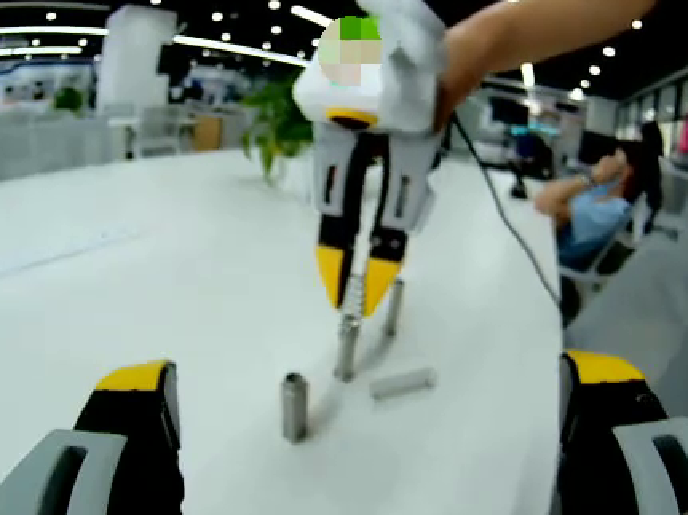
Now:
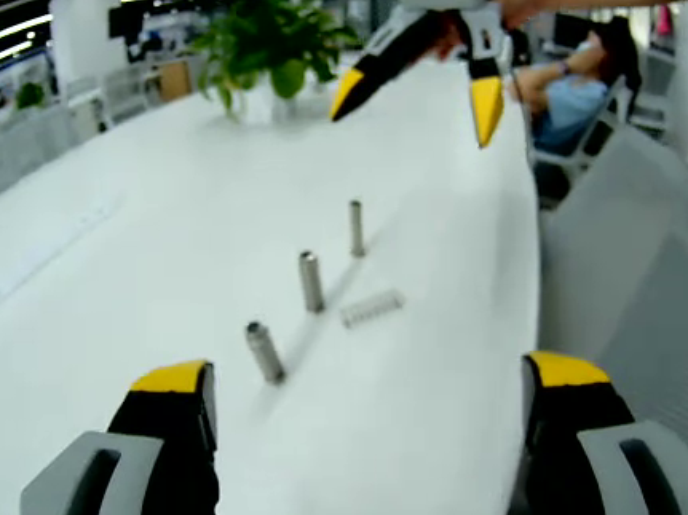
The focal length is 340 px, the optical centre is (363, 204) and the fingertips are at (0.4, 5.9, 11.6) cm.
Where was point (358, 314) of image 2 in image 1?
[387, 390]
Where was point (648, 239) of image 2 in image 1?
[672, 329]
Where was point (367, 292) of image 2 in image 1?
[399, 370]
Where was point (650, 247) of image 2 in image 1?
[674, 335]
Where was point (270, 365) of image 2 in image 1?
[296, 422]
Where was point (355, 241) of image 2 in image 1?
[390, 319]
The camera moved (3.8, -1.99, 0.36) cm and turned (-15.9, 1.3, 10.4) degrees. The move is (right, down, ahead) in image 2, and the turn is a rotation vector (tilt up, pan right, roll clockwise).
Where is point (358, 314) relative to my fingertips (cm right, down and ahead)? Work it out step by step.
Same point in image 1: (387, 390)
Lens distortion: too large to triangulate
Depth by eye ≈ 26.9 cm
Right of the camera ≈ -0.4 cm
Down from the camera ≈ 9.1 cm
From the fingertips = (right, down, depth) - fingertips = (-0.4, 9.1, 26.9) - (0.4, 5.9, 11.6) = (-0.8, 3.2, 15.3) cm
Would closing now pinch that exact spot? no
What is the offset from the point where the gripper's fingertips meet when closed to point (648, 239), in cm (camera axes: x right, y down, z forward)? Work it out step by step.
Same point in image 1: (672, 329)
Lens distortion: too large to triangulate
Depth by eye ≈ 20.2 cm
Right of the camera ≈ 23.1 cm
Down from the camera ≈ 2.9 cm
From the fingertips = (right, down, depth) - fingertips = (23.1, 2.9, 20.2) - (0.4, 5.9, 11.6) = (22.7, -3.0, 8.6) cm
Would closing now pinch that exact spot? no
